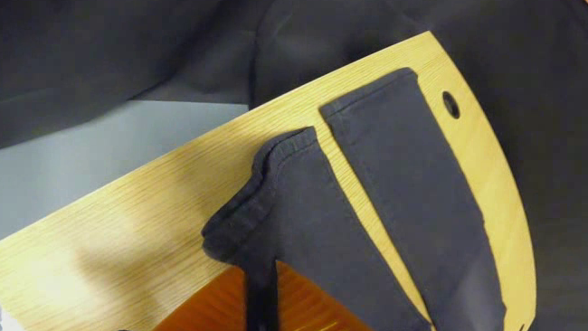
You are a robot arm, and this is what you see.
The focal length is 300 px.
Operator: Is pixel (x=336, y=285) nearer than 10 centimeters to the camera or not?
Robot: No.
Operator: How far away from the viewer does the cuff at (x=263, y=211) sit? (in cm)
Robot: 20.2
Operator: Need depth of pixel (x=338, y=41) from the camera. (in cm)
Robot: 66.4
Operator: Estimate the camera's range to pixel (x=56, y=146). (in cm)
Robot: 65.6
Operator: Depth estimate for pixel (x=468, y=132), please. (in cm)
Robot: 42.6
